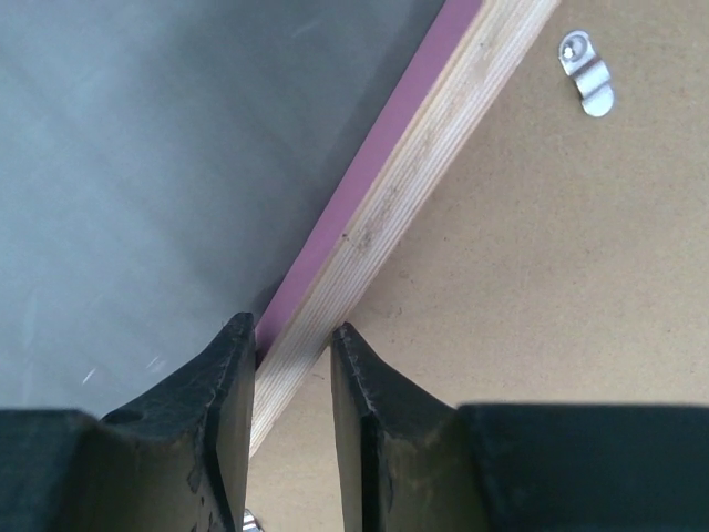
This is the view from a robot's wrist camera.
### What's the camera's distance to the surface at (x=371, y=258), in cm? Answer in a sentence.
Along the camera's viewing axis, the surface at (x=371, y=258) is 13.2 centimeters out.

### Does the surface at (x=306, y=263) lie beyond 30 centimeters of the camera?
no

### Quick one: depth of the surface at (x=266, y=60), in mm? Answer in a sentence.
The depth of the surface at (x=266, y=60) is 115 millimeters.

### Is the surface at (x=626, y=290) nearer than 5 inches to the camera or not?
no

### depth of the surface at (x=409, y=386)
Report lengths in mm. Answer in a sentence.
The surface at (x=409, y=386) has a depth from the camera of 93 millimeters.

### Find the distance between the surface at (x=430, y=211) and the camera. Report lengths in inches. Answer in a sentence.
In this image, the depth of the surface at (x=430, y=211) is roughly 5.6 inches.

